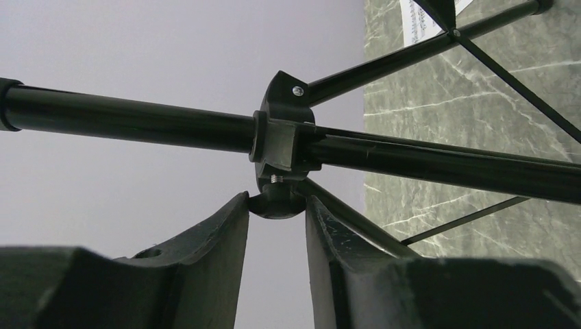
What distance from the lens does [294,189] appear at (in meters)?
0.147

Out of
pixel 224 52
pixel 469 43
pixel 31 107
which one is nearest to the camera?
pixel 31 107

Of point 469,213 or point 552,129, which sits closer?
point 552,129

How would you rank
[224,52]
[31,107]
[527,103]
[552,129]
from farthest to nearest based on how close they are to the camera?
[224,52] → [527,103] → [552,129] → [31,107]

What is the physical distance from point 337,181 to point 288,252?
172mm

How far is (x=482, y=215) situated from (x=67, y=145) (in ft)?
2.059

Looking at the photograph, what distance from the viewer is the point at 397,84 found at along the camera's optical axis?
524 millimetres

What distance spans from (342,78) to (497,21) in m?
0.173

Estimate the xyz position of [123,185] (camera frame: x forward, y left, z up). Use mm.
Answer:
(511, 289, -33)

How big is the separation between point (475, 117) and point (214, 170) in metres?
0.420

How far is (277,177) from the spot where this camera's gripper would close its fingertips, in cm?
1.6

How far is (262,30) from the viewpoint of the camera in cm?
62.2

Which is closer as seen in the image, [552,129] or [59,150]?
[552,129]

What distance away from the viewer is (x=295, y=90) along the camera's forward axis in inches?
6.24

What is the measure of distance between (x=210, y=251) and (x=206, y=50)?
584mm

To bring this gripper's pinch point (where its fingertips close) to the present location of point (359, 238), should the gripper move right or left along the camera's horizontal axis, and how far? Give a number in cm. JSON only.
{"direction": "right", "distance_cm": 2.8}

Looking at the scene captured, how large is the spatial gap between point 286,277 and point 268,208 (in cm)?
45.5

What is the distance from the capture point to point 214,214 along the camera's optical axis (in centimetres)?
11.2

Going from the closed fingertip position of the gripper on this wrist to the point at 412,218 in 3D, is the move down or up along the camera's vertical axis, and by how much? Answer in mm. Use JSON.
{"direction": "down", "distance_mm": 63}

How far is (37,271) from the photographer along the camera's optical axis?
3.2 cm

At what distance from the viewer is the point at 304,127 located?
0.126m

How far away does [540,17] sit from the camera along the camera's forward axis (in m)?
0.296

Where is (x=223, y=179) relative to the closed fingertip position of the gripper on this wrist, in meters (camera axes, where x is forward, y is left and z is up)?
(0.404, 0.119, -0.007)

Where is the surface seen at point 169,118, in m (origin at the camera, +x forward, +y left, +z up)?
(0.130, 0.053, 0.021)

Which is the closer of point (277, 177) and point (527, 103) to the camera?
point (277, 177)

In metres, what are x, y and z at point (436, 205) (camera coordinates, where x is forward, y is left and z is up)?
(0.410, -0.204, -0.054)

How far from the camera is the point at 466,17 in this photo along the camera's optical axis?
38.7 centimetres
